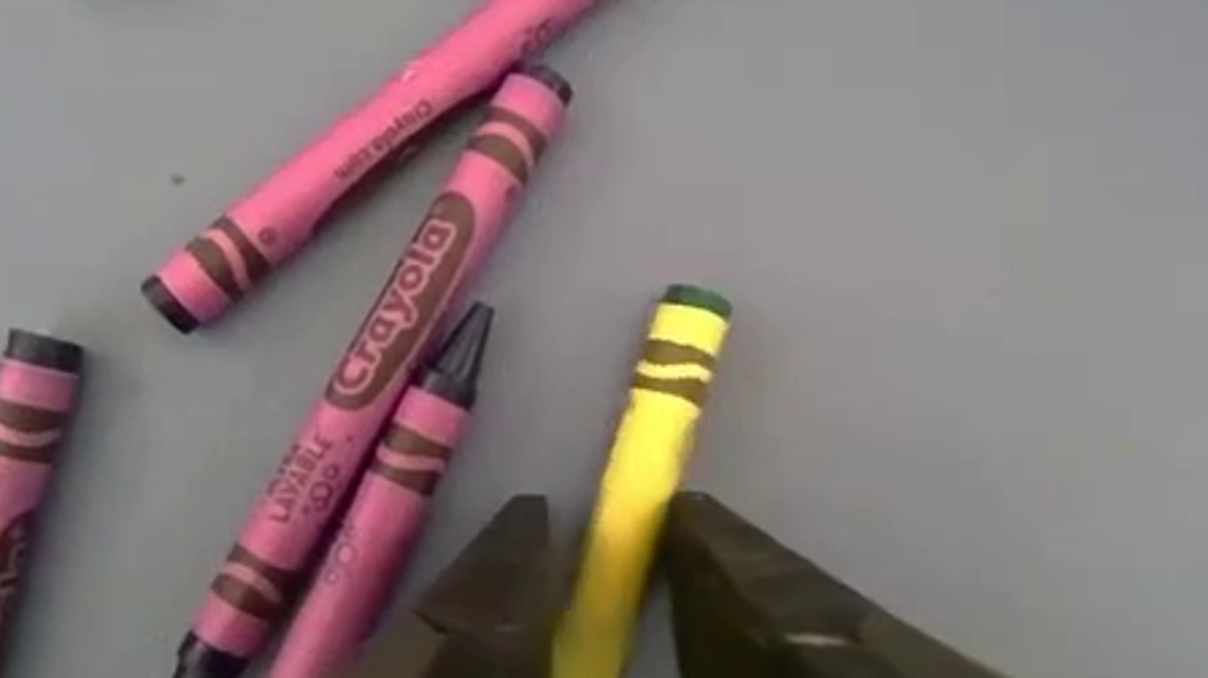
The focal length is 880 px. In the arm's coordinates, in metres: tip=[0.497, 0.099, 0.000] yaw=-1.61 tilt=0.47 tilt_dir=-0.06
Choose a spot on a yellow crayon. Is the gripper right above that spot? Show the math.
Yellow crayon: pixel (641, 433)
Going straight down, the gripper lands at: (611, 551)
Gap right in the picture: about 0.003 m
Gap up in the picture: about 0.014 m
Picture right, in the arm's axes = (cos(yaw), sin(yaw)) = (cos(-1.61), sin(-1.61)) = (-0.039, -0.999)
Picture up, in the arm's axes = (-sin(yaw), cos(yaw)) = (0.999, -0.039)
Move = gap right * picture right + gap up * picture up = 0.003 * (-0.039, -0.999) + 0.014 * (0.999, -0.039) = (0.014, -0.004) m
New position = tip + move = (0.497, 0.099) + (0.014, -0.004) = (0.511, 0.095) m
Distance to move = sqrt(0.014^2 + (-0.004)^2) = 0.015 m
Lined up (within 0.02 m)? 0.015 < 0.02, so yes
